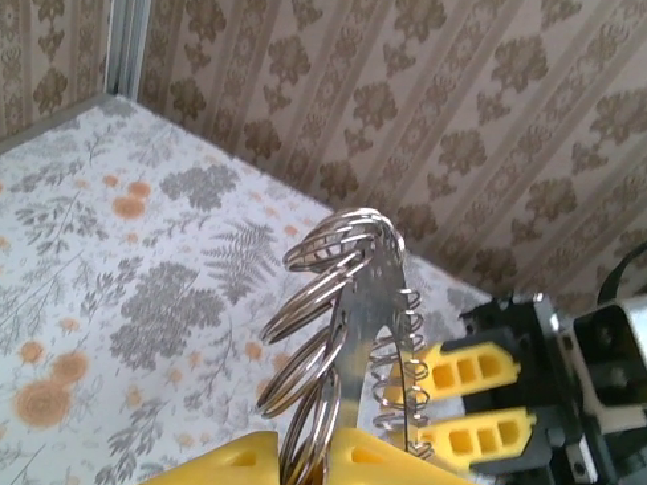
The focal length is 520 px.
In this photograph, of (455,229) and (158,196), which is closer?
(158,196)

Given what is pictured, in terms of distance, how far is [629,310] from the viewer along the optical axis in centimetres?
20.8

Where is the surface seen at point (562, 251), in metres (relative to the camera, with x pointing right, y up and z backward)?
(0.352, -0.014, -0.781)

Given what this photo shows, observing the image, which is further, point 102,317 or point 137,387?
point 102,317

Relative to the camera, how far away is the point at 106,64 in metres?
0.825

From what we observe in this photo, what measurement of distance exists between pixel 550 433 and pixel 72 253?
0.512m

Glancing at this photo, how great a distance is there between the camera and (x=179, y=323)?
552 millimetres

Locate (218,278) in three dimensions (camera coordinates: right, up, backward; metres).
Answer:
(-0.128, -0.045, -0.620)

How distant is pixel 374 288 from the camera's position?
0.131m

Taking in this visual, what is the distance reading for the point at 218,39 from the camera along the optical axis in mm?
782

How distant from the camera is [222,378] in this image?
524mm

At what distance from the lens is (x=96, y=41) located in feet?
2.546

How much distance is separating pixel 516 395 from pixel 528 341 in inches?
1.13

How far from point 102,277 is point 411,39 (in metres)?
0.490

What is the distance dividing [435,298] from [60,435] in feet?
1.676

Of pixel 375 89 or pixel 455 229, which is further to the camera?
pixel 455 229

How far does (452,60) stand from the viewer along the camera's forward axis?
2.268ft

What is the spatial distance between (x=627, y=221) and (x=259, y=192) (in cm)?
51.6

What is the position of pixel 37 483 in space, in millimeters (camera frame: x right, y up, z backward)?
(-229, -193, -390)

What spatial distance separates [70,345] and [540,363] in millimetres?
423

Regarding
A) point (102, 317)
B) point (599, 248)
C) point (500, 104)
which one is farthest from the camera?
point (599, 248)

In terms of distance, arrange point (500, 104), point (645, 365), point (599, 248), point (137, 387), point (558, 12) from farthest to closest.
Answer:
point (599, 248)
point (500, 104)
point (558, 12)
point (137, 387)
point (645, 365)

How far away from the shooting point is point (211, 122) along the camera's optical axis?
0.866 meters
